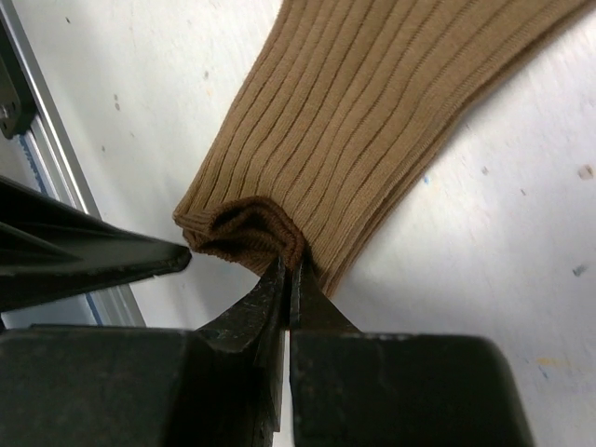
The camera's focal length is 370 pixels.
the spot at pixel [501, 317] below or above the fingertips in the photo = below
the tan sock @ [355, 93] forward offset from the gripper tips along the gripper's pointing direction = 2.3 centimeters
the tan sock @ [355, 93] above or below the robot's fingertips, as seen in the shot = above
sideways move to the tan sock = right: 2.1 centimeters
